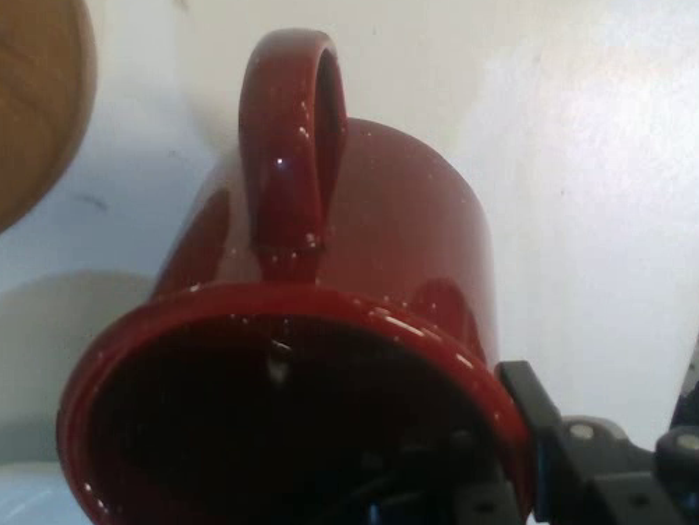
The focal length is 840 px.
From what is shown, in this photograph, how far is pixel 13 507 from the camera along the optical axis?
0.296 metres

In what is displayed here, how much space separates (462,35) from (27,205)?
0.567ft

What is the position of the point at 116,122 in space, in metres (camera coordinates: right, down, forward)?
(-0.087, -0.052, 0.314)

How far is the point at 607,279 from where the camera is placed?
325mm

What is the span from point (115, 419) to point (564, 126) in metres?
0.209

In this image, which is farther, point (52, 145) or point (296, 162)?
point (52, 145)

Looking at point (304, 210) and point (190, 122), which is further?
point (190, 122)

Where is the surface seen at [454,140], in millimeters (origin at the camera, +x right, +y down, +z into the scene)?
(39, -46, 317)

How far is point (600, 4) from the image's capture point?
0.311 metres

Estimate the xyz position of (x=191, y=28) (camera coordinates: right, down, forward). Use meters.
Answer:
(-0.058, -0.085, 0.309)

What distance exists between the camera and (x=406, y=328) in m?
0.133

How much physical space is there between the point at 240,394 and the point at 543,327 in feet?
0.500

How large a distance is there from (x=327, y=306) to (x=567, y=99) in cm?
21.4

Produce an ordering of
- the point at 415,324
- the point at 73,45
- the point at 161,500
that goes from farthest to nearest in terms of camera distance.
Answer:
the point at 73,45
the point at 161,500
the point at 415,324

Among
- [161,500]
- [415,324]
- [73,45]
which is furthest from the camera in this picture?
[73,45]

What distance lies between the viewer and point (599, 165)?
0.319 metres

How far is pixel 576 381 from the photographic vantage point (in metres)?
0.330

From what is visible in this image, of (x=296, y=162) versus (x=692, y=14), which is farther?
(x=692, y=14)

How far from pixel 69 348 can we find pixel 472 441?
0.742 feet

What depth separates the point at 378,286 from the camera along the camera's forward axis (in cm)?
13.8

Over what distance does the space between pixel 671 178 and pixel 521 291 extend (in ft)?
0.228

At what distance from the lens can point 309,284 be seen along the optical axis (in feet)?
0.433

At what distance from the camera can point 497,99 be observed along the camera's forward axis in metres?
0.315
